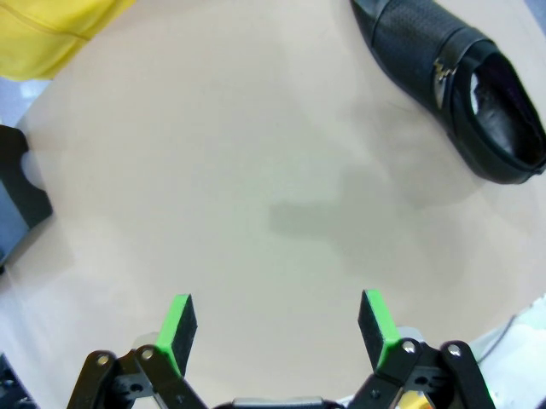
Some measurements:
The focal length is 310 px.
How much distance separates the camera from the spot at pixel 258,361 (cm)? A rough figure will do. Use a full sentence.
Along the camera's viewing axis, the spot at pixel 258,361 is 36 cm out.
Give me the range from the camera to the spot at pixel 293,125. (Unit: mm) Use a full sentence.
From the viewpoint of this photo, the spot at pixel 293,125 is 314 mm away.
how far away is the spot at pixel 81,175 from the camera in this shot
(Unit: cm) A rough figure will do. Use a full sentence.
The z-distance from the camera to the spot at pixel 81,175 is 37 cm.
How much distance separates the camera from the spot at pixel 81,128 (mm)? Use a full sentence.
The range from the camera to the spot at pixel 81,128 is 361 mm.
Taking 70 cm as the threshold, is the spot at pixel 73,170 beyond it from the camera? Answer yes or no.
No
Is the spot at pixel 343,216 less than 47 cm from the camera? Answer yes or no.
Yes
